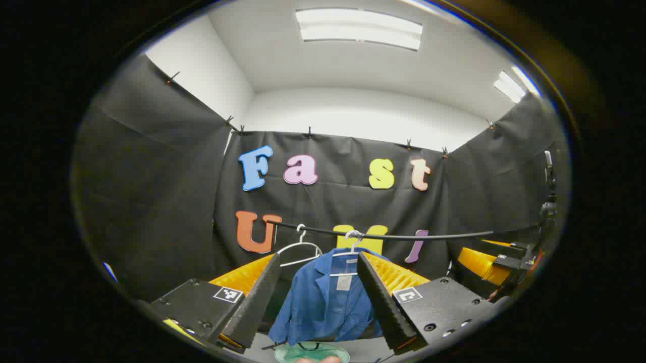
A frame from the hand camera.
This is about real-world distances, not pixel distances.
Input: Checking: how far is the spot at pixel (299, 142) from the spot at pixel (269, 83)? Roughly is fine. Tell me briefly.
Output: approx 178 cm
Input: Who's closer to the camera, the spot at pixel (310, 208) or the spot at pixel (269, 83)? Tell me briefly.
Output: The spot at pixel (310, 208) is in front.
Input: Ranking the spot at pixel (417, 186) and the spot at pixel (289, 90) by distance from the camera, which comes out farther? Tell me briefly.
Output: The farther one is the spot at pixel (289, 90).
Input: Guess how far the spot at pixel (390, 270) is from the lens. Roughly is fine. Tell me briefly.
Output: The spot at pixel (390, 270) sits about 11 cm away.
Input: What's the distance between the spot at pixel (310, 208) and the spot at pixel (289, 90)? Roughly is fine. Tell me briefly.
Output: Estimated: 210 cm.
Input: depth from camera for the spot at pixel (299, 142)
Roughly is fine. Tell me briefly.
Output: Approximately 113 cm.
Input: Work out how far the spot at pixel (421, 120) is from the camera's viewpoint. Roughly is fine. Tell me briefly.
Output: 159 cm.
